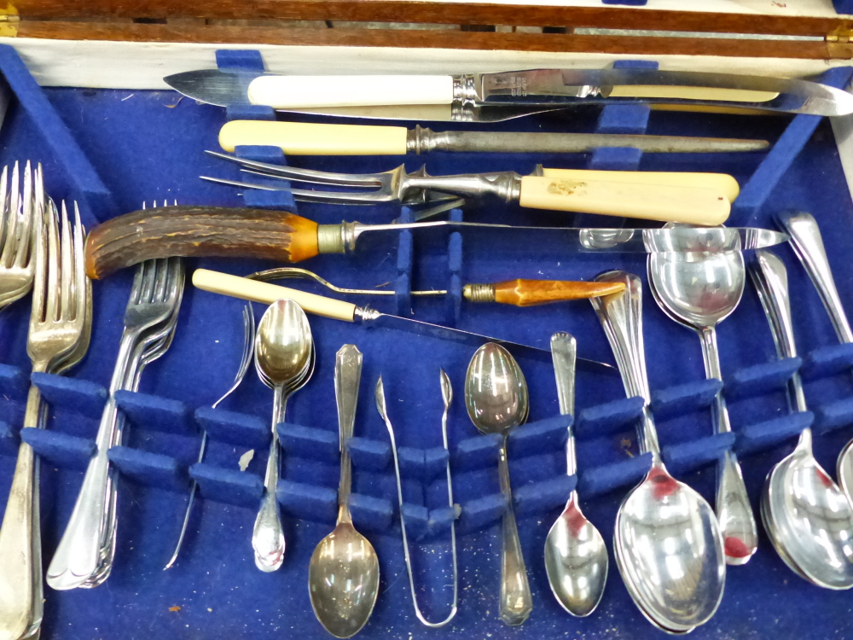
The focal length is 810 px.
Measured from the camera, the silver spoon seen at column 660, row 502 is 42 cm away.
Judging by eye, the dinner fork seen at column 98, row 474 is 41 cm from the camera.
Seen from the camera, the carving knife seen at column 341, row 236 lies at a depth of 46 cm.
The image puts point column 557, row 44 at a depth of 49 cm.
